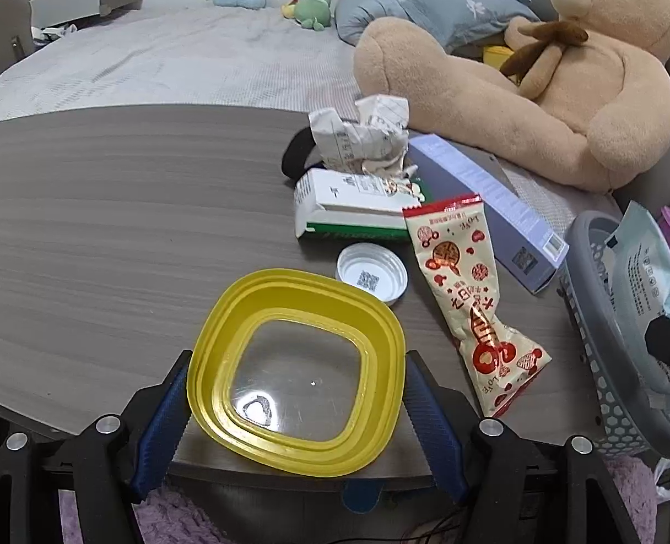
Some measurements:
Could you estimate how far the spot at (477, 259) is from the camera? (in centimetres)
~18.0 centimeters

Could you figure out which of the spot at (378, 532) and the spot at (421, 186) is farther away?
the spot at (378, 532)

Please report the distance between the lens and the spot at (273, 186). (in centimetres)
~23.1 centimeters

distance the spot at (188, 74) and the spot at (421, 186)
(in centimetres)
~61.6 centimeters

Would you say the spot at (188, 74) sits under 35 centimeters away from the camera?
no

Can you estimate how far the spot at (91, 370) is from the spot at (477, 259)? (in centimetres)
~21.1 centimeters

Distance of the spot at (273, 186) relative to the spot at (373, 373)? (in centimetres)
~15.7 centimeters

